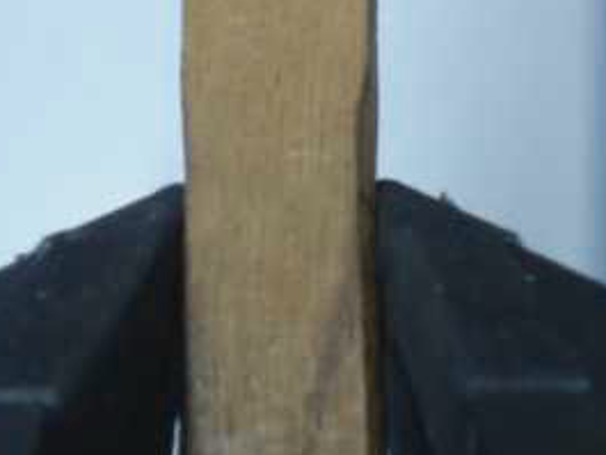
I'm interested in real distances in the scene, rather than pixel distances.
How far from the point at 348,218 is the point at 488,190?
29.8cm

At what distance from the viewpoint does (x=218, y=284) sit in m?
0.14

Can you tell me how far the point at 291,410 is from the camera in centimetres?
13.4

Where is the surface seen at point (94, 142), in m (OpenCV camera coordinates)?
(-0.053, -0.022, 0.381)

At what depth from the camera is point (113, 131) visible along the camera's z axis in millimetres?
386

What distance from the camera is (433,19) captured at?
1.496ft

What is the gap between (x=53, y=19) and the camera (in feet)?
1.29

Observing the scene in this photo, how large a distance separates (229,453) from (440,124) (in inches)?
12.23

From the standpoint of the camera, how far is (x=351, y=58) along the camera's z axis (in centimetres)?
14.4

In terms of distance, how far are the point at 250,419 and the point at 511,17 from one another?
355 mm

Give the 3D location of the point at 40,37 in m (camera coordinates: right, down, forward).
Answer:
(-0.069, -0.050, 0.390)

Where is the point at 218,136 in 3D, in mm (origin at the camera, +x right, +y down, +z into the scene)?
(-8, -9, 143)

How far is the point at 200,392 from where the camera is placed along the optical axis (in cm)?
13.6

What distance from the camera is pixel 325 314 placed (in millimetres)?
136

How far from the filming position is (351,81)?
14.4cm
